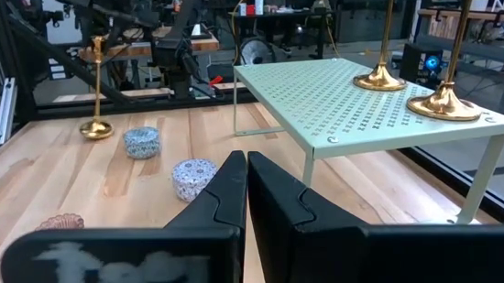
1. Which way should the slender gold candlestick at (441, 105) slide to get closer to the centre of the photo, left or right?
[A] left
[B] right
A
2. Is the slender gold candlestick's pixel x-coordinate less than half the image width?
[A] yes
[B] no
B
